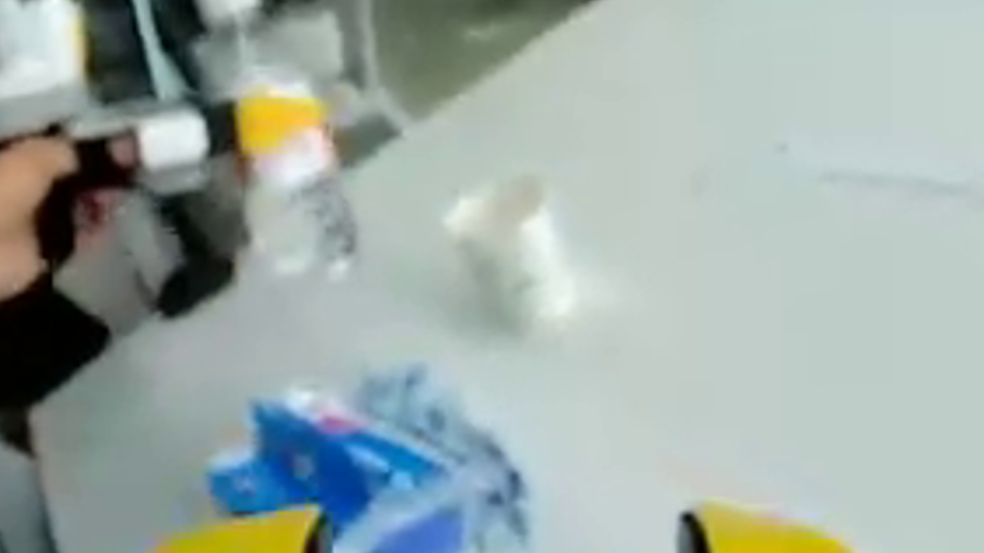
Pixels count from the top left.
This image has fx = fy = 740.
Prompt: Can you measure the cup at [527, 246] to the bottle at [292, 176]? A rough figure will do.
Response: Roughly 6 in.

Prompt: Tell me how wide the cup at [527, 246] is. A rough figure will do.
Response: Roughly 2 in.

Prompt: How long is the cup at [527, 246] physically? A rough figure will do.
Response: Roughly 4 in.

